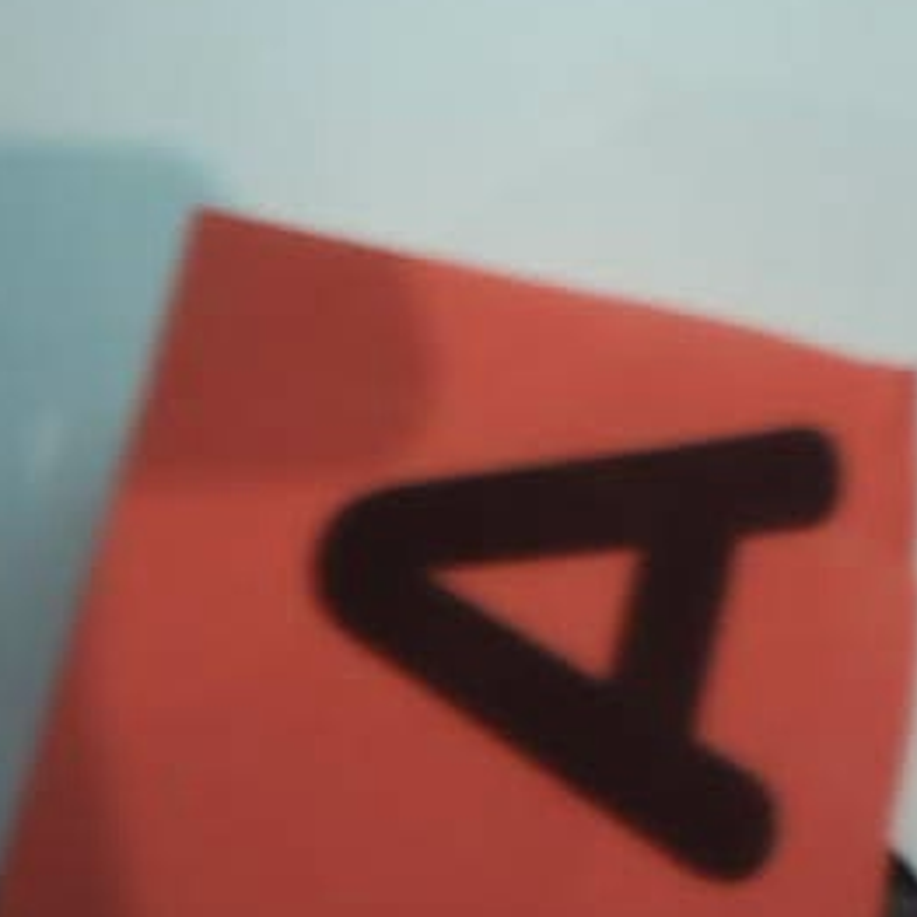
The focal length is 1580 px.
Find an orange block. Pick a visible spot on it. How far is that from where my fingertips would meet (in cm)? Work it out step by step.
Where the fingertips would meet: at (413, 900), depth: about 9.5 cm
Orange block: at (463, 768), depth: about 9.0 cm
Ahead = object depth - fingertip depth = 9.0 - 9.5 = -0.5 cm
Right of the fingertips: about 0.3 cm
Down from the fingertips: about -0.9 cm
Distance = sqrt(ahead^2 + right^2 + down^2) = sqrt((-0.5)^2 + 0.3^2 + (-0.9)^2) = 1.1 cm
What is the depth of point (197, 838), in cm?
8.9
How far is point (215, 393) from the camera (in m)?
0.093
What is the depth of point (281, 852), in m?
0.089
